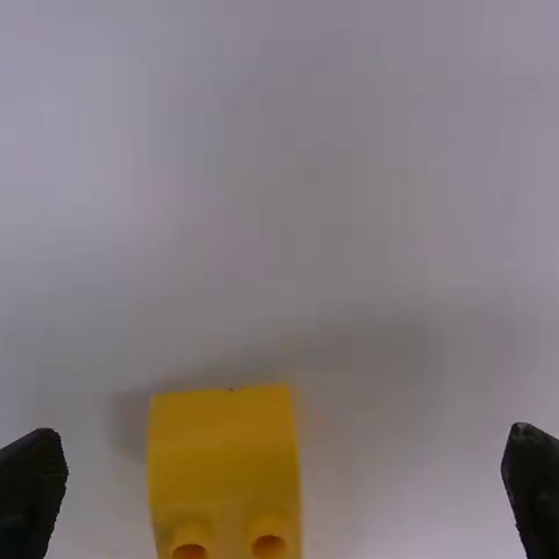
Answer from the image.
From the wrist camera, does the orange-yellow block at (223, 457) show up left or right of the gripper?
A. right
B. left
B

